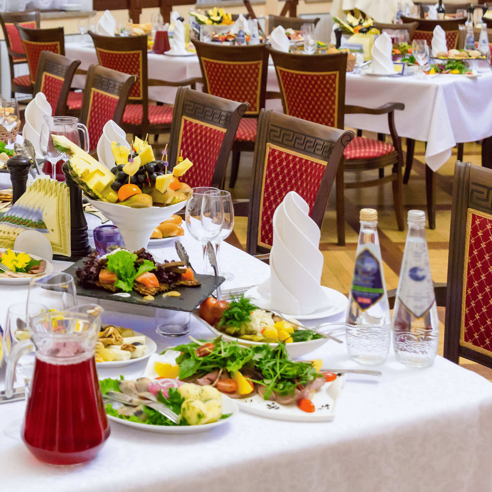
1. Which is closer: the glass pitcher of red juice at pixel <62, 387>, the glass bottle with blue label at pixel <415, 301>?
The glass pitcher of red juice
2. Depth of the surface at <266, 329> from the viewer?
2.03 m
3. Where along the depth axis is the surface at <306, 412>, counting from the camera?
1.85 m
